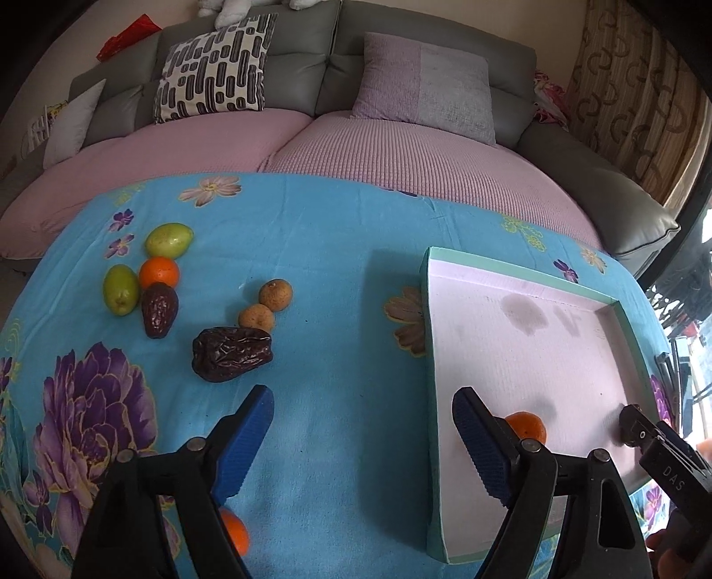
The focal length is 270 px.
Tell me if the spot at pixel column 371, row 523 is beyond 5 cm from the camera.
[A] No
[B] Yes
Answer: B
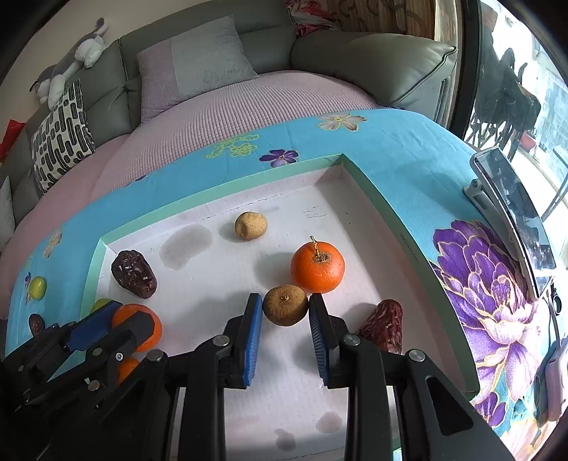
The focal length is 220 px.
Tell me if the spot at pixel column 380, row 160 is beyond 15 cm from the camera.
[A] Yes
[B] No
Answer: A
